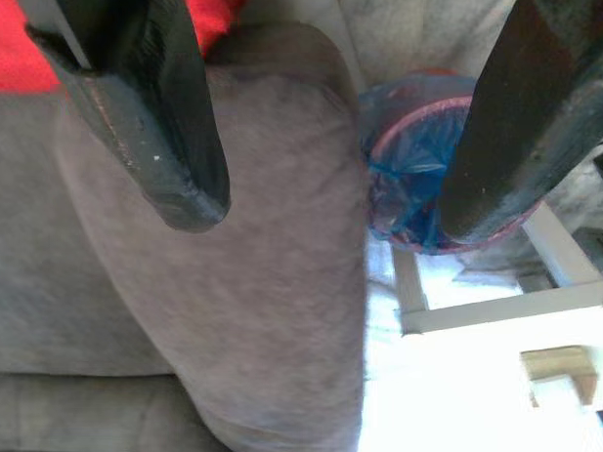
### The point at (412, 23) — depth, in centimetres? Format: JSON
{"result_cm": 68}

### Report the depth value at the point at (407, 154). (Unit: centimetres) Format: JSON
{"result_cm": 57}

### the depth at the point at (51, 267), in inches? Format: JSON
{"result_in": 19}

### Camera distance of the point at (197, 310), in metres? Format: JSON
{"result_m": 0.32}

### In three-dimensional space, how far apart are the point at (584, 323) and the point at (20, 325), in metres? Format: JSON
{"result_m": 0.89}

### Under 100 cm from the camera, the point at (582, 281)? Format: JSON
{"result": true}

